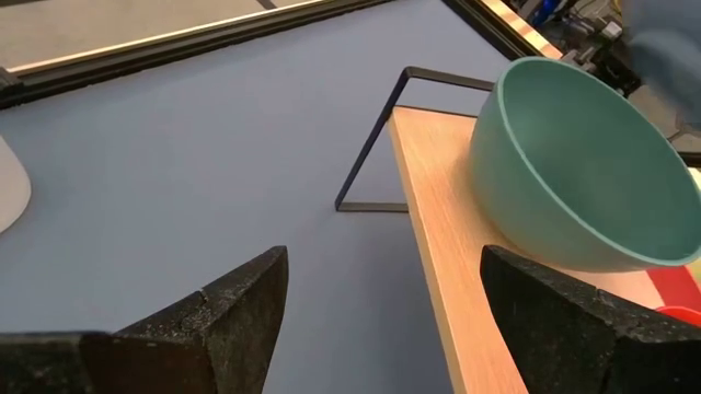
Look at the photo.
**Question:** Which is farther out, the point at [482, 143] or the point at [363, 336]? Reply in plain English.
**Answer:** Looks like the point at [363, 336].

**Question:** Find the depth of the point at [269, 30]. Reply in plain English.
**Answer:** Estimated at 0.481 metres.

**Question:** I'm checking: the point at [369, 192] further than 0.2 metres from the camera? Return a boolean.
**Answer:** true

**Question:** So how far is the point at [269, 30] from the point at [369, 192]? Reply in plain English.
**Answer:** Around 0.269 metres, point to point.

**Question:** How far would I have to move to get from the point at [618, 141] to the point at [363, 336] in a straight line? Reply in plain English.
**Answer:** It comes to 0.261 metres.

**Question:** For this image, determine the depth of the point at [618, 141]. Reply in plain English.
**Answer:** The depth is 0.259 metres.

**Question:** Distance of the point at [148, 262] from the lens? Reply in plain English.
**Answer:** Approximately 0.297 metres.

